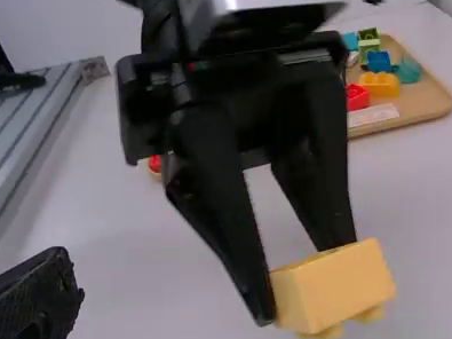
* **the yellow lego block located at (334, 285)_width:** 2.1cm
* **the yellow lego block located at (334, 285) long side:** 4.1cm
